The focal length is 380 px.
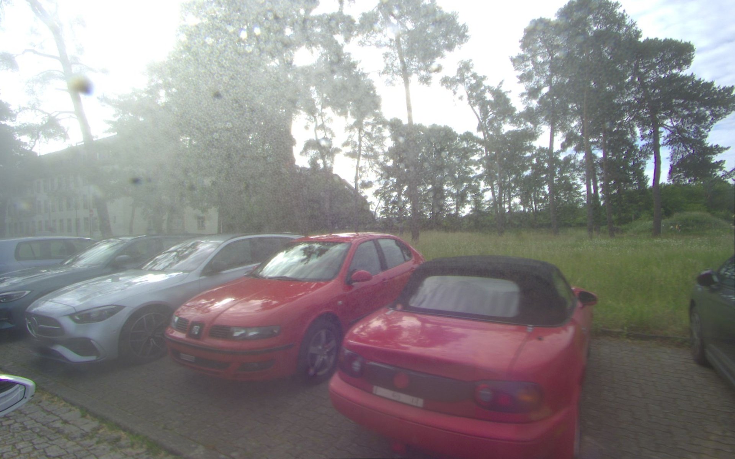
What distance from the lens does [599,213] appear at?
1676 inches

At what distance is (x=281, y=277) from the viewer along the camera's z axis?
4366 mm

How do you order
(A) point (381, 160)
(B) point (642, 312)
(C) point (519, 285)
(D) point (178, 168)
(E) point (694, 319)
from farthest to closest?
(A) point (381, 160) → (D) point (178, 168) → (B) point (642, 312) → (E) point (694, 319) → (C) point (519, 285)

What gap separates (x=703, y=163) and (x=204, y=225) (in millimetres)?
67236

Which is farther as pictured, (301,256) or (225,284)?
(301,256)

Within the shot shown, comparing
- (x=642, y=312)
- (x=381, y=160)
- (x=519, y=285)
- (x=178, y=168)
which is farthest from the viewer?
(x=381, y=160)

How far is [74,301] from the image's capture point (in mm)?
4271

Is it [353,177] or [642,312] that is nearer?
[642,312]

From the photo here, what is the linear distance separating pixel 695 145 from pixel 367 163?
38582mm

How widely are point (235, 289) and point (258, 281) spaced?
289mm

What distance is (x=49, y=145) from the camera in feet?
79.4

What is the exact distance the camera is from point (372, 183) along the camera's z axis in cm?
5928

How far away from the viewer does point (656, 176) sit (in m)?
36.7

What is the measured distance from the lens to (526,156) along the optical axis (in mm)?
51339

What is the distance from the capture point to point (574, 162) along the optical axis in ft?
156

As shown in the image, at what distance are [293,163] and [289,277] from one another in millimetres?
12789

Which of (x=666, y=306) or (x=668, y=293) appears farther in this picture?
(x=668, y=293)

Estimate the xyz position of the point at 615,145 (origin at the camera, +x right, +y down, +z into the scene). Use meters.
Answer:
(27.14, -9.60, 41.24)

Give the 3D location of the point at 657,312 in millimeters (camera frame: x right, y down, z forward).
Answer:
(3983, 1006, 5165)

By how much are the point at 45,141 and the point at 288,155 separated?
69.3 feet

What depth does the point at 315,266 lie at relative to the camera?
19.1 feet

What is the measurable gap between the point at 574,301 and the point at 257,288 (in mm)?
3188

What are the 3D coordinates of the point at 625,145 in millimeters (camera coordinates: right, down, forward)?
(28103, -9531, 41044)
